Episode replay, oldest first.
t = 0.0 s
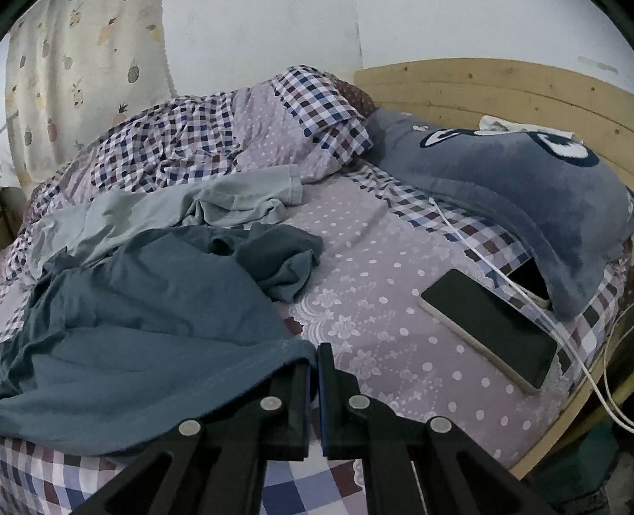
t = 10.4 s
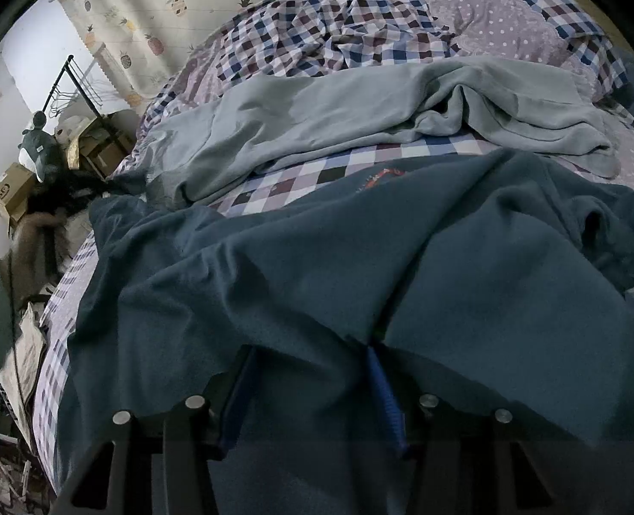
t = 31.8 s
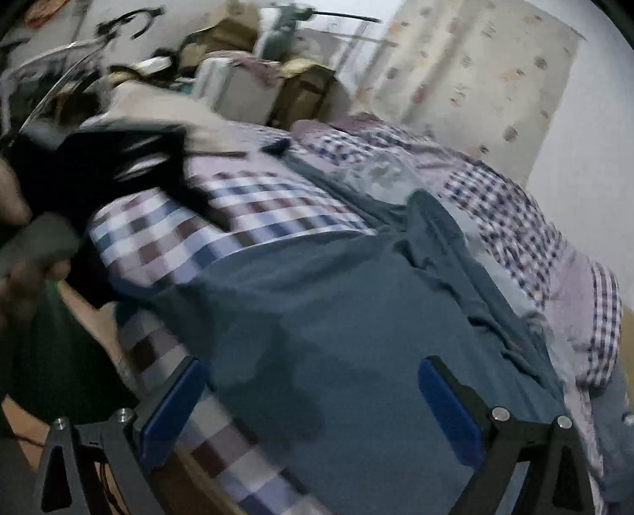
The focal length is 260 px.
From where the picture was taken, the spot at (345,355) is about 0.197 meters away.
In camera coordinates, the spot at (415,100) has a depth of 1.274 meters.
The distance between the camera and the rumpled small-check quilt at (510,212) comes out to 0.804 meters.
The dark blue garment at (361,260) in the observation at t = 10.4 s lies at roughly 0.117 meters from the camera.
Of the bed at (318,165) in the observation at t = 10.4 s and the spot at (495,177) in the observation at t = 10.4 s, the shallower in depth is the spot at (495,177) in the observation at t = 10.4 s.
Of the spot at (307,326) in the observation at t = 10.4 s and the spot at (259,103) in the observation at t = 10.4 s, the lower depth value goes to the spot at (307,326) in the observation at t = 10.4 s.
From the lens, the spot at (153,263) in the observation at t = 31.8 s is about 0.226 meters away.
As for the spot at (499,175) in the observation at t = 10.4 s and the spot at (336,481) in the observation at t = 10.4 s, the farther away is the spot at (499,175) in the observation at t = 10.4 s.
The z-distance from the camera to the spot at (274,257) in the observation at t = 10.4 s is 0.131 meters.
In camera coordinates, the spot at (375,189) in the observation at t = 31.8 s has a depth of 0.683 meters.
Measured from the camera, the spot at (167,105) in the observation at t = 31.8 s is 0.454 meters away.
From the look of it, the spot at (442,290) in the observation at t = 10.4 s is 0.101 meters from the camera.
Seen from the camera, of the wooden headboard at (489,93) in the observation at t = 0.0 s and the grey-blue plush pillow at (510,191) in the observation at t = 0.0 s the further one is the wooden headboard.
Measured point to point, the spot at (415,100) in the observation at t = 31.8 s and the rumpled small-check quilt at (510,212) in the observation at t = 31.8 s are 0.894 meters apart.
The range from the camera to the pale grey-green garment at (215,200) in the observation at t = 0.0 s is 0.483 meters.
